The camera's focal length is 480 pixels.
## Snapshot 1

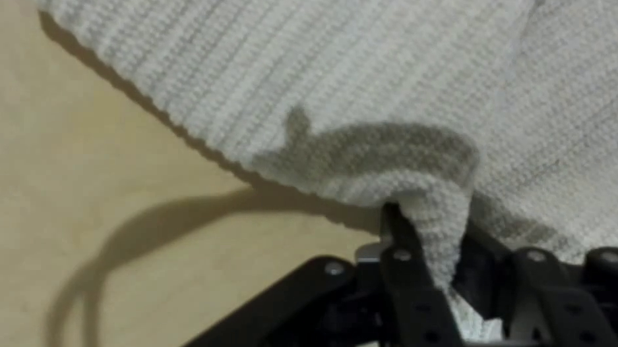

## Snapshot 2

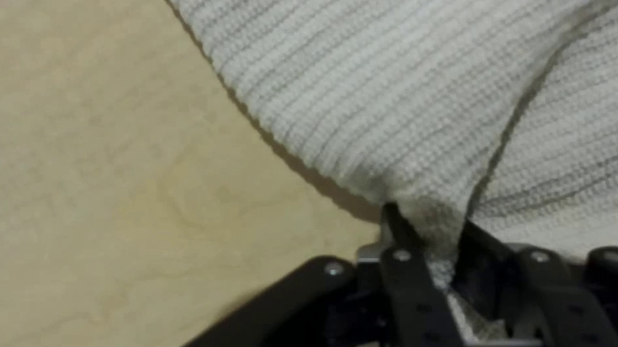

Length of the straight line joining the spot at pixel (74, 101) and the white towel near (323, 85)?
9.8cm

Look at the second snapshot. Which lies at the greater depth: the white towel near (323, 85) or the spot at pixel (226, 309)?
The spot at pixel (226, 309)

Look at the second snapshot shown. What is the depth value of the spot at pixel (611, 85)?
15.0cm

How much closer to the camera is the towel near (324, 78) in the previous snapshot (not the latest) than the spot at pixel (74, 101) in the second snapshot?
3.5cm

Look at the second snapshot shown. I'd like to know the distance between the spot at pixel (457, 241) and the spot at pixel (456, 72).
5.2cm

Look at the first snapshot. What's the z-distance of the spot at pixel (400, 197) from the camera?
15.4cm

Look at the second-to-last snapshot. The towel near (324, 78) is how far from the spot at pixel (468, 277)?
7.4cm

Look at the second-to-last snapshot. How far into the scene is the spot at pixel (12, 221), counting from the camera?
16.2cm

